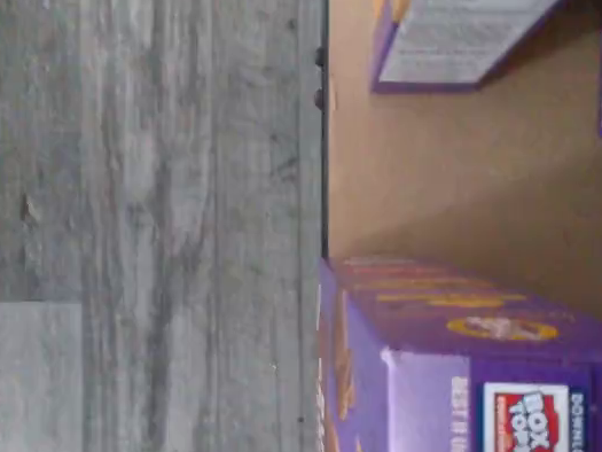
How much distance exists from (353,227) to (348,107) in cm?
5.6

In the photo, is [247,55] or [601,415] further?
[247,55]

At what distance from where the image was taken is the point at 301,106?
39.2cm

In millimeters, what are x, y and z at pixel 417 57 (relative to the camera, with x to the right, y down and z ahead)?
(44, -62, 261)

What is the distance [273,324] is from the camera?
0.390 m

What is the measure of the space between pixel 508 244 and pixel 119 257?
0.692 feet

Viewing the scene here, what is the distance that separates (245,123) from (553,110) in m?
0.163

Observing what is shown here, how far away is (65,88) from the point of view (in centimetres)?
39.3

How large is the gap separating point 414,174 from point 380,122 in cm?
2.9

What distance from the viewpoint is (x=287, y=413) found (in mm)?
388

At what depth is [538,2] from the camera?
20.2 centimetres

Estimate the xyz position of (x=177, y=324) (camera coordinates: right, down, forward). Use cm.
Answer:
(-7.0, 5.6, 39.0)

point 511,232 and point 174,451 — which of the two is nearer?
point 511,232

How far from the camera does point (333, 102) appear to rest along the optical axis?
32.2 cm

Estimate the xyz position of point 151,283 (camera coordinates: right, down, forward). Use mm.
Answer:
(-85, 33, 391)

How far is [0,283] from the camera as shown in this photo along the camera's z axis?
391 millimetres

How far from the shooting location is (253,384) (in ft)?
1.276

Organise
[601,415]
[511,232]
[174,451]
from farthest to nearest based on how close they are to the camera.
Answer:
[174,451], [511,232], [601,415]

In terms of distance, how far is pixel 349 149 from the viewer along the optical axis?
12.67 inches

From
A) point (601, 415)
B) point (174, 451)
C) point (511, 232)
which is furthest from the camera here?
point (174, 451)

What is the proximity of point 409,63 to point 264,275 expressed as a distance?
6.46 inches

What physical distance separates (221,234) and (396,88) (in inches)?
5.31
